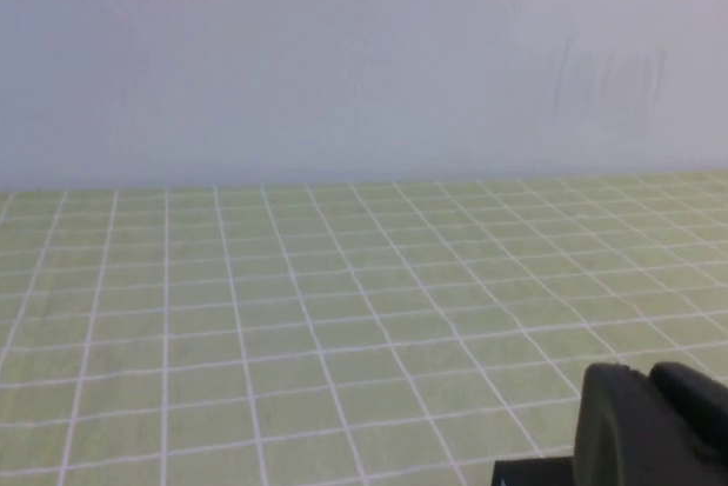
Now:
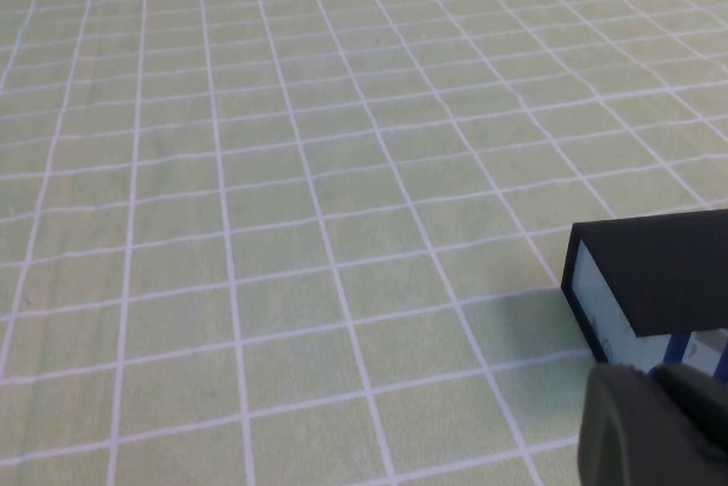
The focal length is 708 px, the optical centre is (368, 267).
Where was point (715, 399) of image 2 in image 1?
on the gripper
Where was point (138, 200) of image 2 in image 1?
[79, 417]
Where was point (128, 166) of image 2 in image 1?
[74, 381]
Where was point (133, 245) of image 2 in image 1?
[68, 465]
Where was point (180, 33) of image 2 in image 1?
[142, 249]
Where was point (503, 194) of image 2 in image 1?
[435, 421]
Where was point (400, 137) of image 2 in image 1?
[341, 359]
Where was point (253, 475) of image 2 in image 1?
out of view
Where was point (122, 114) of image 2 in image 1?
[76, 327]
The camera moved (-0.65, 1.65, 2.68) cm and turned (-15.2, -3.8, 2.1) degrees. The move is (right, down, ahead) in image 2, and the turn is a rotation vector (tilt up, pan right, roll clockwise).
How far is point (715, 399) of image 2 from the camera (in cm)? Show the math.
Match in image 1: it moves with the camera, so can't triangulate
Depth ≈ 10.2 cm
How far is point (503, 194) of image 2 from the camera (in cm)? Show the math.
Match in image 1: (435, 421)
Lens distortion: small
Corrected for the turn = (435, 421) rotated by (15.2, 3.8, -2.1) degrees = (483, 228)
Disparity in y = 228 - 194 = 34 px
Pixels from centre = 228 - 267 = -39 px
Depth = (focal length · move down - pixels from centre · move ahead) / disparity = (708 · 1.65 - (-39) · 2.68) / 34 = (1168.2 - (-104.52)) / 34 = 1272.72 / 34 = 37.4 cm
